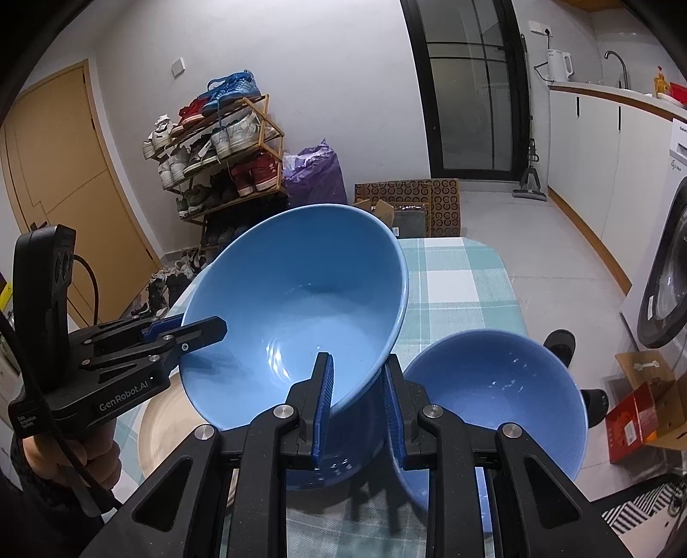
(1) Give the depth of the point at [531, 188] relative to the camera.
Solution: It's 57.7 in away.
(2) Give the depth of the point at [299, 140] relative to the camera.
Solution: It's 42.4 in away.
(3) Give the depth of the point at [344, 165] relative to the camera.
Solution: It's 45.1 in away.
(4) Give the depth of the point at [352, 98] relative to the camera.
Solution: It's 35.8 in away.
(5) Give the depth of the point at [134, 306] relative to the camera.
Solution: It's 59.1 in away.
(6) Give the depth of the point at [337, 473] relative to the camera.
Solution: It's 7.1 in away.
